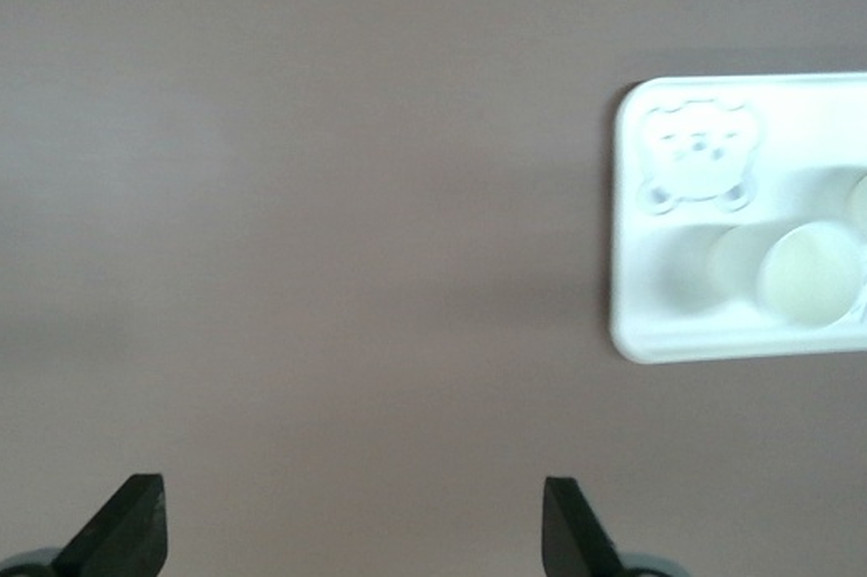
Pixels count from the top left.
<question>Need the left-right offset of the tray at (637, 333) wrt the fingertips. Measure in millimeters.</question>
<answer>For the tray at (637, 333): 206 mm right.</answer>
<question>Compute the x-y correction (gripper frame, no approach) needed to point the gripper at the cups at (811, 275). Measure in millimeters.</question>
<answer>Shift 299 mm right and 33 mm up.</answer>
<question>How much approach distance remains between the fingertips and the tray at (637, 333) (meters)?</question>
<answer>Roughly 0.352 m ahead of the tips.</answer>
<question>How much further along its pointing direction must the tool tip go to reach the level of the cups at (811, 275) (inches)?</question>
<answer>Roughly 11.1 in.</answer>
